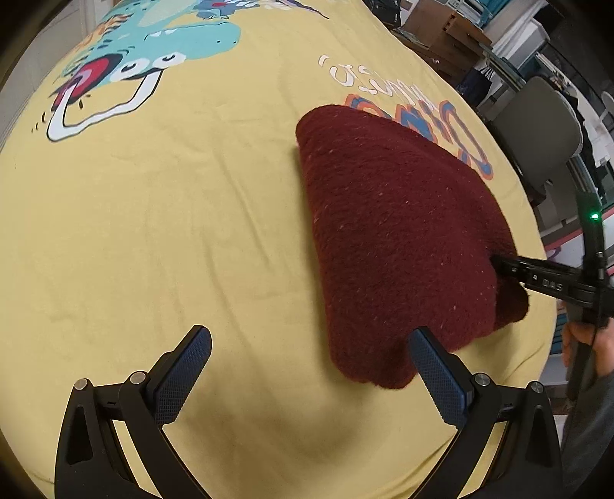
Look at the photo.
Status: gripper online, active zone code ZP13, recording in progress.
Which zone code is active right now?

ZP13

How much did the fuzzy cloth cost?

Can't tell from the photo.

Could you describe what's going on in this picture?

A dark red fuzzy cloth lies on a yellow sheet printed with cartoon creatures and lettering, and a dark gripper at the right is touching its edge. Another gripper's two jaws are open at the bottom of the view. A hand is visible at the right, with a grey chair and other furniture in the background.

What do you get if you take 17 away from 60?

Taking 17 away from 60 leaves 43.

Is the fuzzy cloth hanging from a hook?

No, it is lying on a flat, fabric-covered surface.

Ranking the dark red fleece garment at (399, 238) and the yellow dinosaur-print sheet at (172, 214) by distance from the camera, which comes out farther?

The yellow dinosaur-print sheet.

